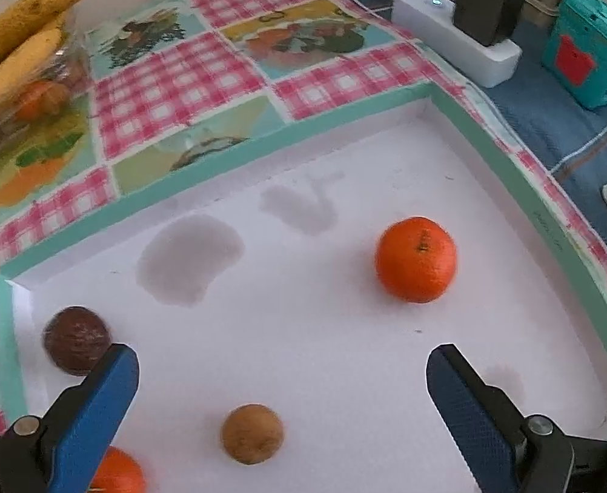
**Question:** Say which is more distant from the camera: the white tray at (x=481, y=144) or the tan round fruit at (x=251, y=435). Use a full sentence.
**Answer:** Measured from the camera, the farther of the white tray at (x=481, y=144) and the tan round fruit at (x=251, y=435) is the white tray.

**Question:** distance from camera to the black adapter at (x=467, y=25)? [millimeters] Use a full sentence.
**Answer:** The image puts the black adapter at (x=467, y=25) at a depth of 233 mm.

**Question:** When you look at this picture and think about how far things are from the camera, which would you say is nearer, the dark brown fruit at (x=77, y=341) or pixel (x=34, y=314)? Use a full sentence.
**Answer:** Comparing the dark brown fruit at (x=77, y=341) with pixel (x=34, y=314), the nearer to the camera is the dark brown fruit at (x=77, y=341).

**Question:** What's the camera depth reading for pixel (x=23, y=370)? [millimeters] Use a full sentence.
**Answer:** Relative to the camera, pixel (x=23, y=370) sits at a depth of 154 mm.

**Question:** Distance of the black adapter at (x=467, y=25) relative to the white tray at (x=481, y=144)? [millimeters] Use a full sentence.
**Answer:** The distance of the white tray at (x=481, y=144) from the black adapter at (x=467, y=25) is about 122 mm.

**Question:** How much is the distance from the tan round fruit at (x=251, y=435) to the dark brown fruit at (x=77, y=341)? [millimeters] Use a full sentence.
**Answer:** The distance of the tan round fruit at (x=251, y=435) from the dark brown fruit at (x=77, y=341) is about 92 mm.

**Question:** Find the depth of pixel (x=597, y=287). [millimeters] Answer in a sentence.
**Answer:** The distance from the camera to pixel (x=597, y=287) comes out to 145 mm.

